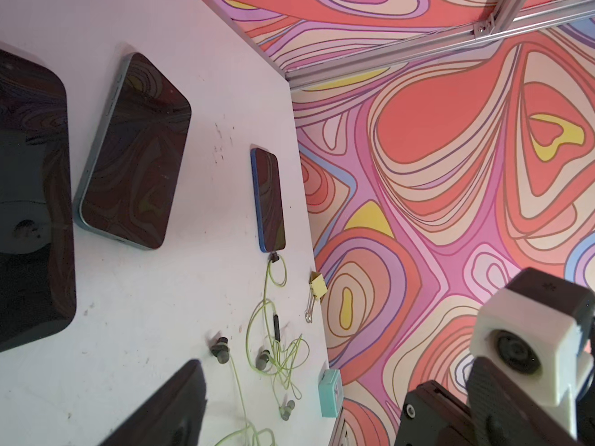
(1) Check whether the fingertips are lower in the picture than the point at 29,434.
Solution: No.
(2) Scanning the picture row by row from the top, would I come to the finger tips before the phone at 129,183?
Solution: No.
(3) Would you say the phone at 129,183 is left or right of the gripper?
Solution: I'm going with left.
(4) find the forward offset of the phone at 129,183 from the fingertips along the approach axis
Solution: 0.152 metres from the fingertips.
